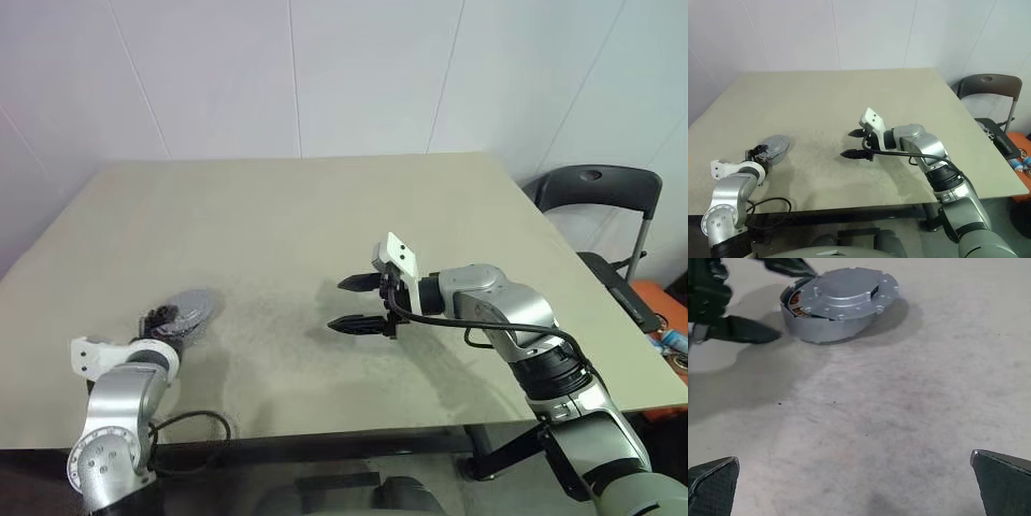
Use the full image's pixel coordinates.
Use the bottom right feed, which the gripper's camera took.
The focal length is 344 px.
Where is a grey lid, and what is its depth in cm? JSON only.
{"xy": [846, 291], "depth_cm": 29.3}
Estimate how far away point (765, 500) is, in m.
0.217
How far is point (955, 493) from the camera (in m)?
0.201
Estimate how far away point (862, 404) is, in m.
0.258
